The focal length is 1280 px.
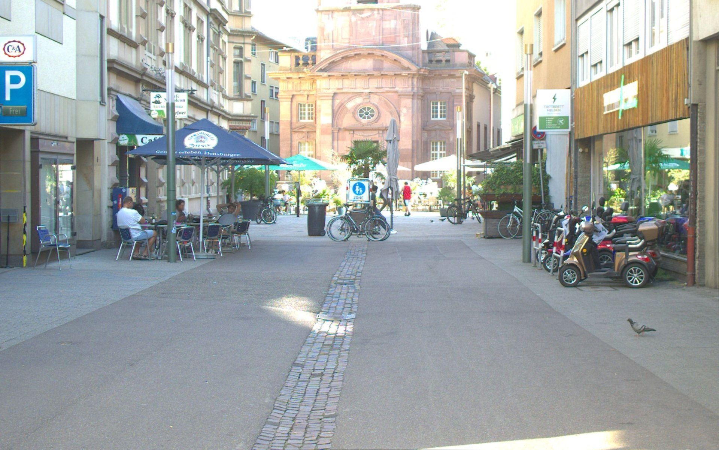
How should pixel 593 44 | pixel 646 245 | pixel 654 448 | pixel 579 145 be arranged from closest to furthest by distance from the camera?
pixel 654 448, pixel 646 245, pixel 593 44, pixel 579 145

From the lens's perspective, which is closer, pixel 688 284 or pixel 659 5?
pixel 688 284

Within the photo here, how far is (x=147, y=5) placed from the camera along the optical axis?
3479 cm

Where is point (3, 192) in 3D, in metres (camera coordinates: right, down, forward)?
(-6.59, -0.52, 23.92)

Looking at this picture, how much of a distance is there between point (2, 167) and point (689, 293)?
41.7 ft

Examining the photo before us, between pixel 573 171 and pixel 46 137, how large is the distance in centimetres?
1742

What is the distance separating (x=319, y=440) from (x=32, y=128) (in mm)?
16627

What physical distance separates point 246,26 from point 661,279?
39900mm

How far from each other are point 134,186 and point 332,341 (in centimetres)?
2008

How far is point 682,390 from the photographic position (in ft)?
33.1

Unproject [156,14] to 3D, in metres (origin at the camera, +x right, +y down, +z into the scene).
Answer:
(-5.50, -5.62, 35.20)

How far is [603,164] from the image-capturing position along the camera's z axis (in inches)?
1220

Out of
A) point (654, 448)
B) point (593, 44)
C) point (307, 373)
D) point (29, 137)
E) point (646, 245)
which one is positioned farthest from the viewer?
point (593, 44)

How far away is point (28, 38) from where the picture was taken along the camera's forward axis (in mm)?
21774

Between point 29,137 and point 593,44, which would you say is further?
point 593,44

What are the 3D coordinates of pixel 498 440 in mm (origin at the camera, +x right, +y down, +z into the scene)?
(894, 1381, 8100)

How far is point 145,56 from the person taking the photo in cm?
3469

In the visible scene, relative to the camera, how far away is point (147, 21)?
34.8m

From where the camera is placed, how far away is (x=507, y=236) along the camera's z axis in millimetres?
37474

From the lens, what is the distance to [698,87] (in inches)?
774

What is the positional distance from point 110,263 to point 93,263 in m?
0.34

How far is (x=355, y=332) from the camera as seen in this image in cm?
1515

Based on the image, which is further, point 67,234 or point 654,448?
point 67,234
